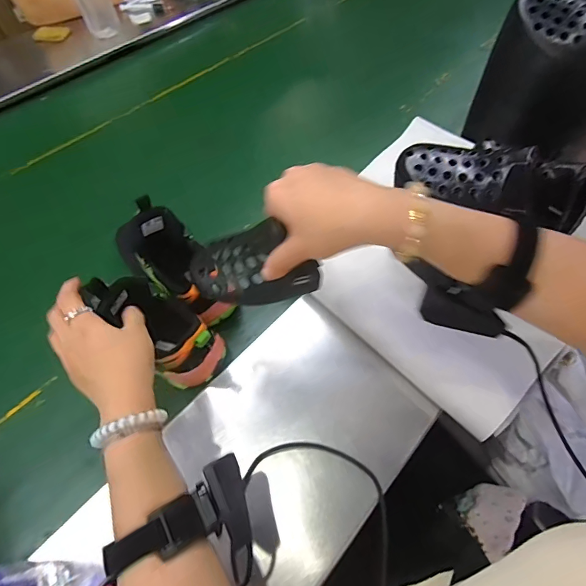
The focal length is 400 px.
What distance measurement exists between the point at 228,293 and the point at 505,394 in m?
0.324

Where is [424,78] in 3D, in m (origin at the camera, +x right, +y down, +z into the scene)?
(0.317, -0.513, 0.887)

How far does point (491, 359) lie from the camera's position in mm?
453

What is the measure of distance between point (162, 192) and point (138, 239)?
24.54 inches

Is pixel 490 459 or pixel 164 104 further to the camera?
pixel 164 104

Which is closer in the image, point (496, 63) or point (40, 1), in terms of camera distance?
point (496, 63)

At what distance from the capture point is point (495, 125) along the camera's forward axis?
1.810ft

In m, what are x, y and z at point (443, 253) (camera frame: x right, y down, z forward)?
(0.104, -0.028, 0.264)

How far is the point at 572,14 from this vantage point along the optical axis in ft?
1.379

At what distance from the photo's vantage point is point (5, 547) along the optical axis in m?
0.475

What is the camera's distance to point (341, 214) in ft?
0.915

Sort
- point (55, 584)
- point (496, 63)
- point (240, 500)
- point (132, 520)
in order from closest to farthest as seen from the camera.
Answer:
point (132, 520)
point (240, 500)
point (55, 584)
point (496, 63)

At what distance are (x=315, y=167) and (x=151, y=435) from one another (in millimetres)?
255

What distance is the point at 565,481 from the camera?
0.540 meters

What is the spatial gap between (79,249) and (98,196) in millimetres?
134

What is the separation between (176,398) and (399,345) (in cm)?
28.8

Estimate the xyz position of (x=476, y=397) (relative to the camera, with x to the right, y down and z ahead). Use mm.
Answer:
(212, 116, 453)

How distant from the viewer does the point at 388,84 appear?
948mm

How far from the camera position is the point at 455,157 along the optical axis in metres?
0.396

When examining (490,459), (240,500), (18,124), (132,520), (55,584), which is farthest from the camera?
(18,124)

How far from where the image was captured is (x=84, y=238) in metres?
1.008

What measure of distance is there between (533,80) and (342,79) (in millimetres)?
616

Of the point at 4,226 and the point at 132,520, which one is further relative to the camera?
the point at 4,226
